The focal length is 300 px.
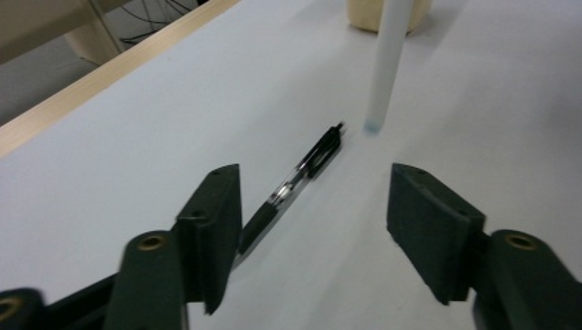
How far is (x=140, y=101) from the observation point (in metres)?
0.315

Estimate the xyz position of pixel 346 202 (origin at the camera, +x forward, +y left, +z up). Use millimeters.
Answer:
(214, -40, -27)

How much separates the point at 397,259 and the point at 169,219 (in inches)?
6.31

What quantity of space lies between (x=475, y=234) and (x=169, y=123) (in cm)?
27.7

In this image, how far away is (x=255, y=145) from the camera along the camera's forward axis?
0.259 metres

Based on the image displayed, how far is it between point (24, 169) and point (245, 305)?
9.59 inches

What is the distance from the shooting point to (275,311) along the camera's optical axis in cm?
17.2

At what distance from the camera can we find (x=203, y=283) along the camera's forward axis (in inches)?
2.88

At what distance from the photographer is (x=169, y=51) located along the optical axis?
379 millimetres

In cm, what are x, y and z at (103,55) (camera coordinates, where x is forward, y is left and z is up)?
(165.4, 104.9, 61.3)

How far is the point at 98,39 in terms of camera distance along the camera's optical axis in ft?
5.063

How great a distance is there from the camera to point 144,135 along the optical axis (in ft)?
0.918

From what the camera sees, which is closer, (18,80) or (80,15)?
(80,15)

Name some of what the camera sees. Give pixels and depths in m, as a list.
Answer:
- black pen (295, 184): 0.222 m

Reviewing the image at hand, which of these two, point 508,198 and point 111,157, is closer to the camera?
point 508,198

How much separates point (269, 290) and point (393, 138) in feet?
0.509

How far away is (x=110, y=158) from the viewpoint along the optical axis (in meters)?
0.265
